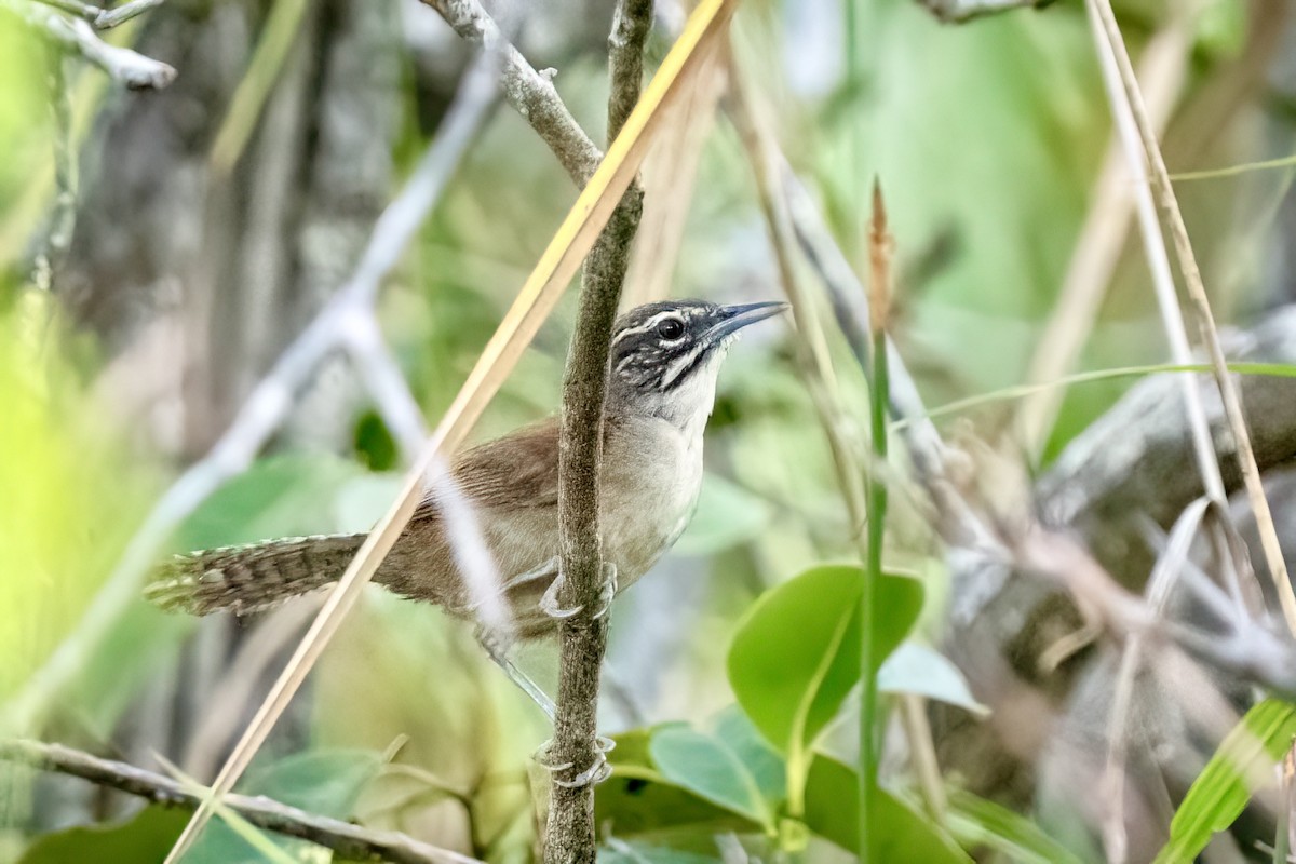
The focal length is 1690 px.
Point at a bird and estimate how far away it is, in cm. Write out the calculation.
Pixel: (524, 491)
Edges: (171, 610), (783, 310)
Apparent size = √((783 - 171)² + (610 - 310)²) = 682 px
Physical size ≈ 16.0 cm
Depth = focal length · physical size / apparent size = 1690 · 16.0 / 682 = 39.6 cm
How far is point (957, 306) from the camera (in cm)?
50.0
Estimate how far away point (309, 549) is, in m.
0.40
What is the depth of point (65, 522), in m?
0.44
